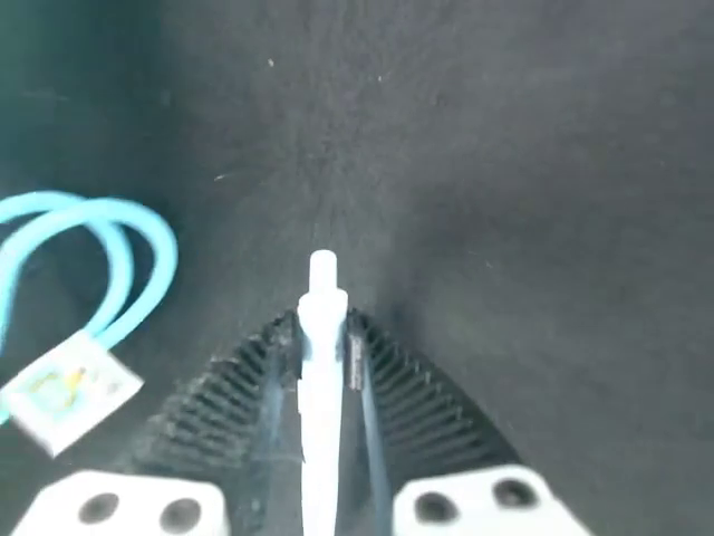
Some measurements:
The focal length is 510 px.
* **the small tag at (67, 390) farther than the pen at (321, 370) by (inches):** 2.1
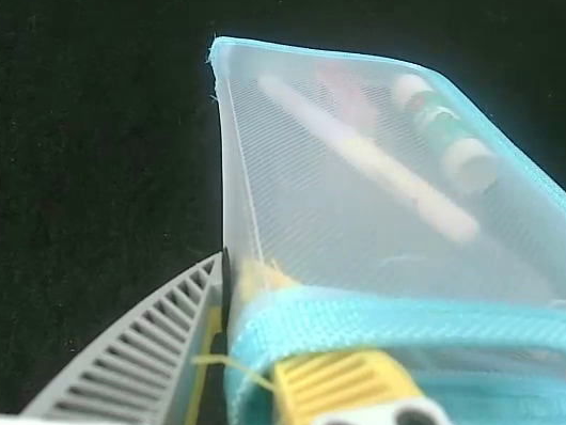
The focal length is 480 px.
* **the spot at pixel (398, 74) farther than the spot at pixel (49, 319) by (inches):** 2.5
